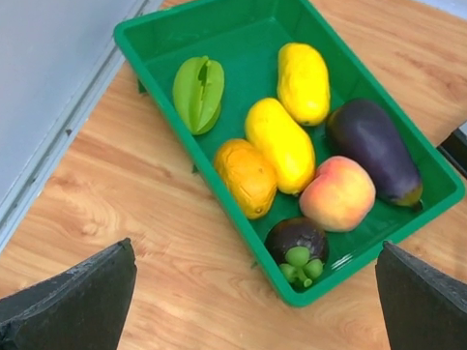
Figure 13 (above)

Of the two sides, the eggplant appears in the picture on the right.
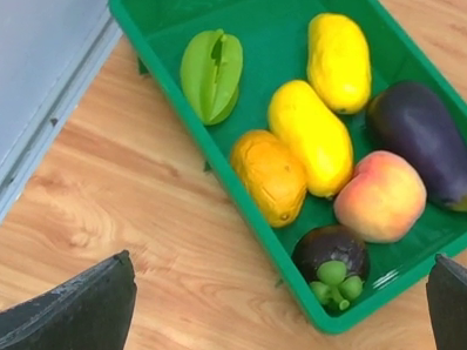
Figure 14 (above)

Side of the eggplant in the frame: right.
